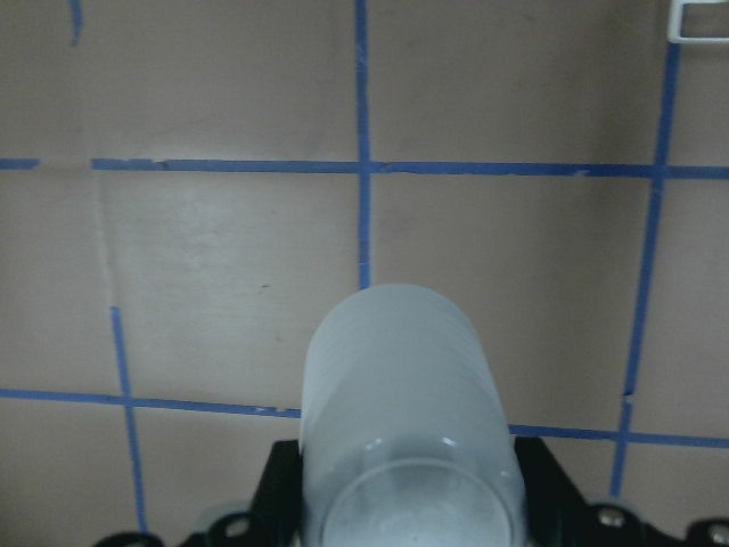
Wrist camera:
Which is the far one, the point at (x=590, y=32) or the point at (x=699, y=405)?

point at (x=699, y=405)

